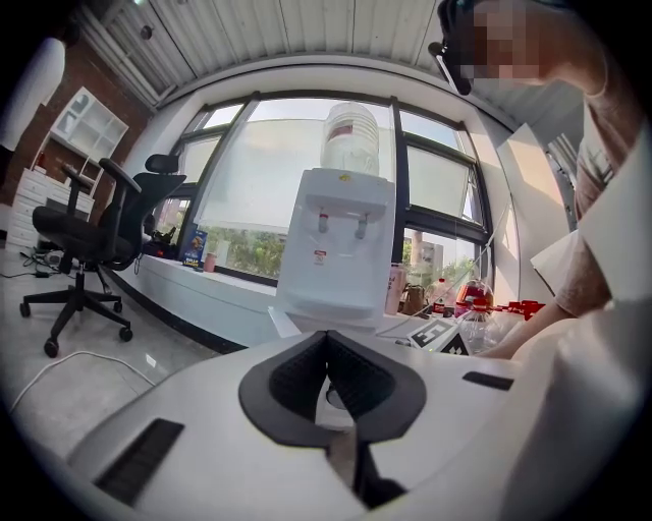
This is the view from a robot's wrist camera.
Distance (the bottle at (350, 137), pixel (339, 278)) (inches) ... 20.8
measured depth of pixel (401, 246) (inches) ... 37.2
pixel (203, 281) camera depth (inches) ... 27.5
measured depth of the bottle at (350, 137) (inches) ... 19.7
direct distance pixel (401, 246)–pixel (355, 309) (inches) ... 29.3
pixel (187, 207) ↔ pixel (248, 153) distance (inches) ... 29.2
